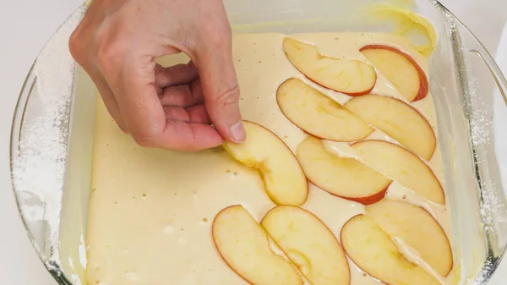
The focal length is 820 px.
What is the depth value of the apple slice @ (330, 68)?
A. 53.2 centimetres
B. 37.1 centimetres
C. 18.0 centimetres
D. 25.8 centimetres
A.
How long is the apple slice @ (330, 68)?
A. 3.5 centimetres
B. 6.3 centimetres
B.
